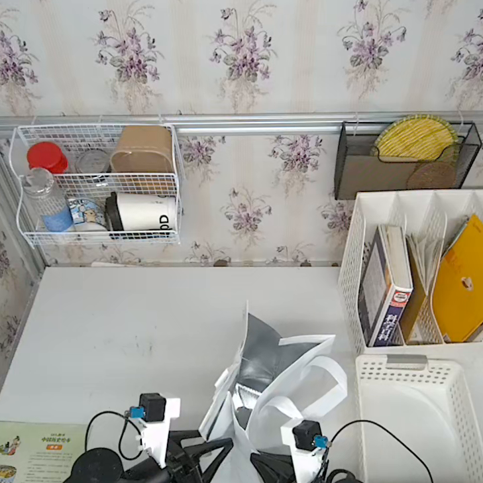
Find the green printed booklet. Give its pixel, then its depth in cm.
(20, 467), 89.6 cm
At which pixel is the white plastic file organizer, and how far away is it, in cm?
(426, 274), 89.4 cm
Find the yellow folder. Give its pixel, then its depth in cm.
(475, 276), 98.8 cm
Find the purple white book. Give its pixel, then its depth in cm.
(383, 299), 89.0 cm
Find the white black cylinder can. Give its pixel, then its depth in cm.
(136, 211), 95.1 cm
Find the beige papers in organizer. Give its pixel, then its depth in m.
(427, 252), 0.930 m
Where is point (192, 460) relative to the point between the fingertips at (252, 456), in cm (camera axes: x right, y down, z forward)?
-7.6, -2.7, -10.5
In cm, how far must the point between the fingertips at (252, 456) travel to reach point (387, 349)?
38.1
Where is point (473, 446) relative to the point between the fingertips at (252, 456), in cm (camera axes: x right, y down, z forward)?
39.3, 2.2, 13.2
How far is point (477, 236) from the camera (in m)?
0.960
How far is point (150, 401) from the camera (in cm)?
62.2
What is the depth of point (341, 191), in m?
1.003
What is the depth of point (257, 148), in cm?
104.0
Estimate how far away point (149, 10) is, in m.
0.832
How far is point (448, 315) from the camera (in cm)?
103.7
